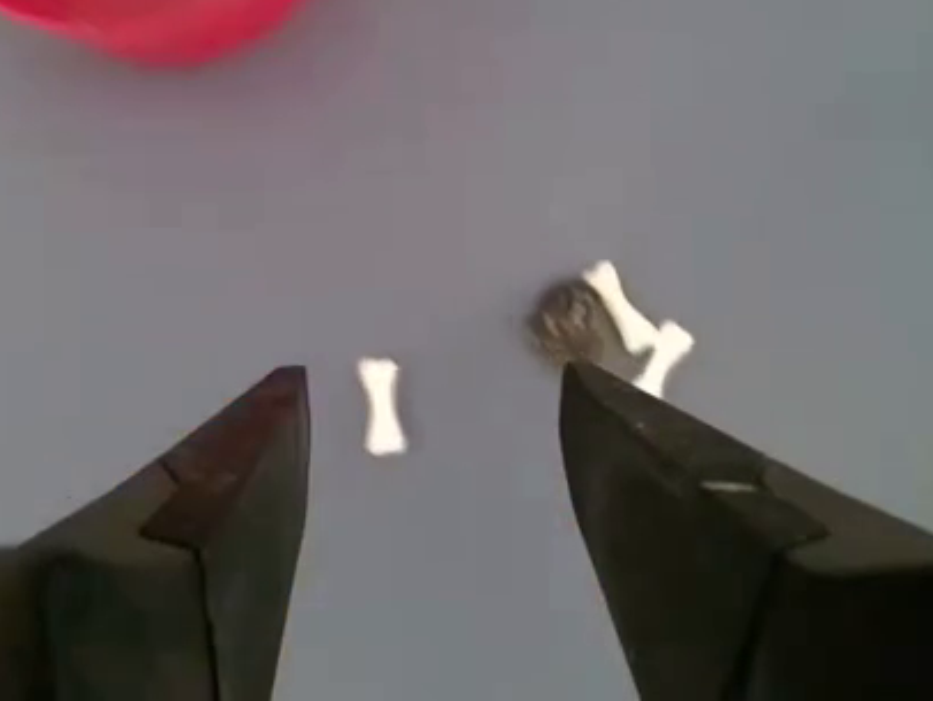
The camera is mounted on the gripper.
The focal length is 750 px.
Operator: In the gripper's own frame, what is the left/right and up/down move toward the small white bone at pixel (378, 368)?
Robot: Left: 7 mm, down: 36 mm.
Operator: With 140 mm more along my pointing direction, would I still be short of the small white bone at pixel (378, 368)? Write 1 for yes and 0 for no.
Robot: 0
